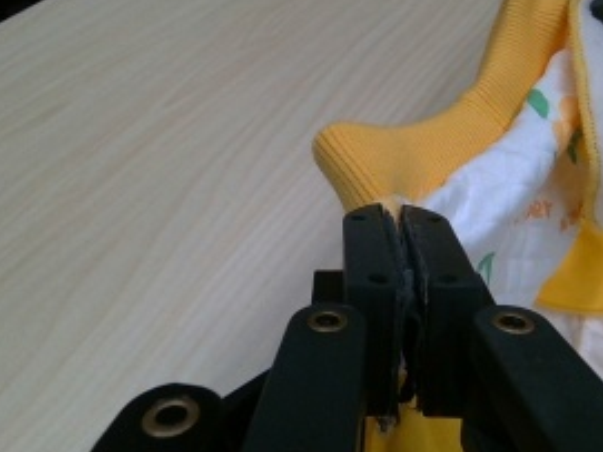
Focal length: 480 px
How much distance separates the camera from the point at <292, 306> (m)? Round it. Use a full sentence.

In this image, the depth of the point at <292, 306> is roughly 0.23 meters.

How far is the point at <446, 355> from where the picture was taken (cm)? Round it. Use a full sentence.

The distance between the lens and the point at <446, 355> is 8 centimeters.

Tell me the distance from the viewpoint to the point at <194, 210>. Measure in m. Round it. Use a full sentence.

The camera sees the point at <194, 210> at a depth of 0.27 meters.

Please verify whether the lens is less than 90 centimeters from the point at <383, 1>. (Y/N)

Y.

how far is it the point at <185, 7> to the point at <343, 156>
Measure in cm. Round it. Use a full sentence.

The point at <185, 7> and the point at <343, 156> sit about 32 centimeters from each other.

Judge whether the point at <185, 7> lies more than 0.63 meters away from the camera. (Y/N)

N.

